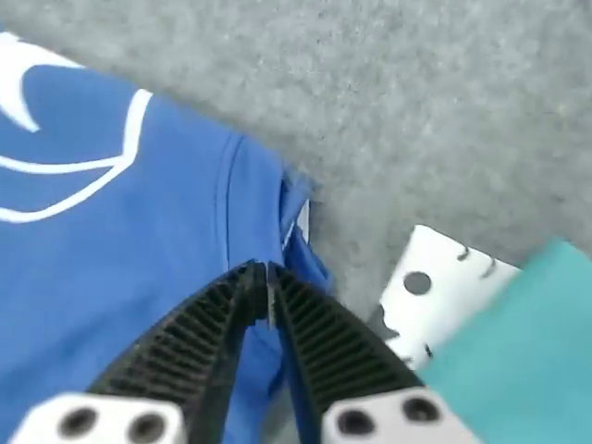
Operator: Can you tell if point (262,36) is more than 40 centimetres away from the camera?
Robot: No
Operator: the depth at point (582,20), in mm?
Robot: 165 millimetres
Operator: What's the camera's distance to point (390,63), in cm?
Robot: 16.4 centimetres
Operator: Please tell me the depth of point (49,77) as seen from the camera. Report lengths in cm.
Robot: 14.8 centimetres
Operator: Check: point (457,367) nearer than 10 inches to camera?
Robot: Yes
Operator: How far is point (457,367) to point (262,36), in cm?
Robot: 14.2 centimetres
